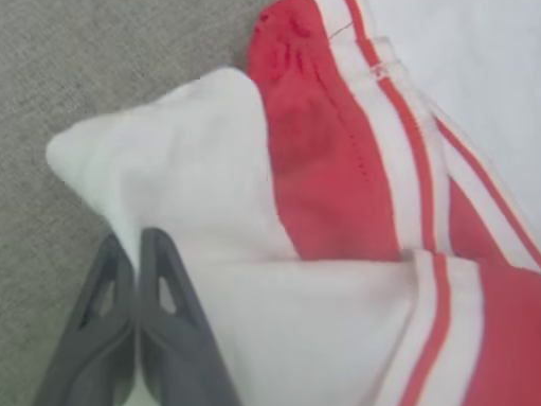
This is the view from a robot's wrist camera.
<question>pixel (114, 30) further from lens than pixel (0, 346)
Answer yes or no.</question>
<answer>Yes</answer>
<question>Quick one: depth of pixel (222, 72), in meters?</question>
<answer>Around 0.161 m.</answer>
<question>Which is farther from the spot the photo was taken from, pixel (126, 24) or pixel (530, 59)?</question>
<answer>Pixel (530, 59) is deeper.</answer>
